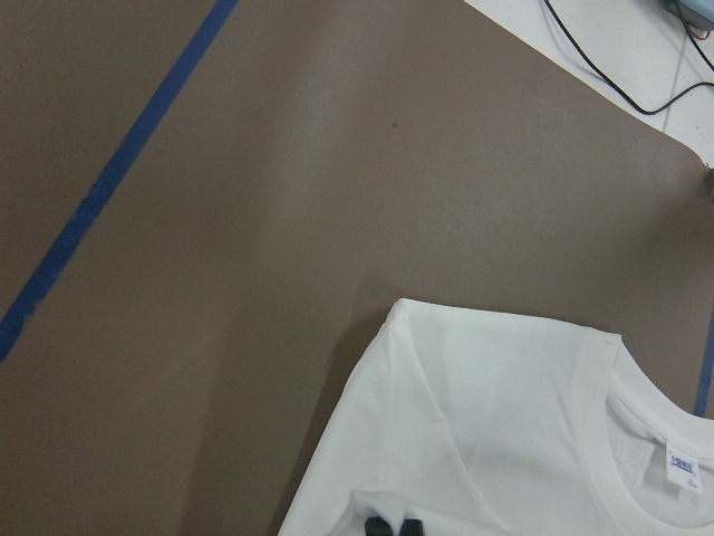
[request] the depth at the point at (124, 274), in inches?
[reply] 9.9
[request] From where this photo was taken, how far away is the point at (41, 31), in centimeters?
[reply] 26.1
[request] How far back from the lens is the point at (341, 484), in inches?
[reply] 10.4
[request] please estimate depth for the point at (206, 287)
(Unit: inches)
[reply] 10.3
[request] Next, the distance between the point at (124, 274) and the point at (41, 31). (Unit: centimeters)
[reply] 13.2
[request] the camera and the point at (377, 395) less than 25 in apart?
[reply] Yes.
